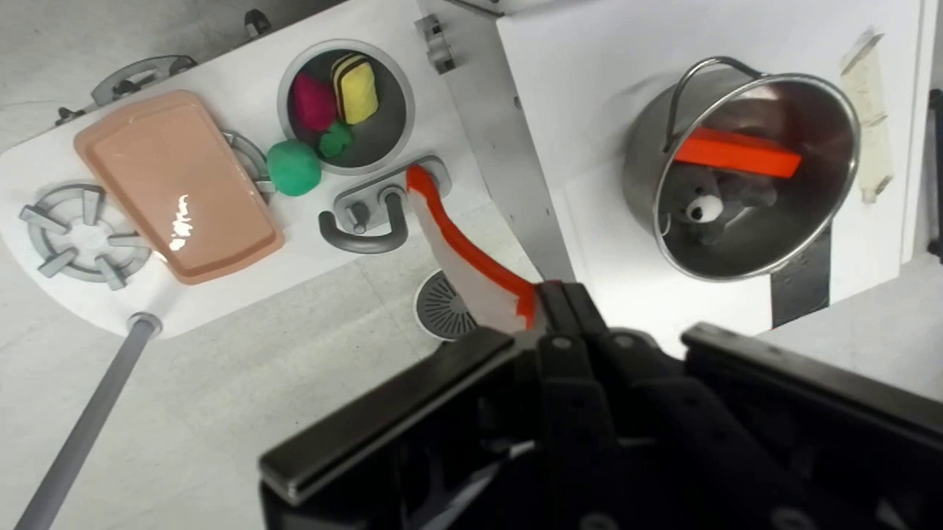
Operator: The pot at pixel (790, 109) less wide than 7 cm? Return a boolean.
Robot: false
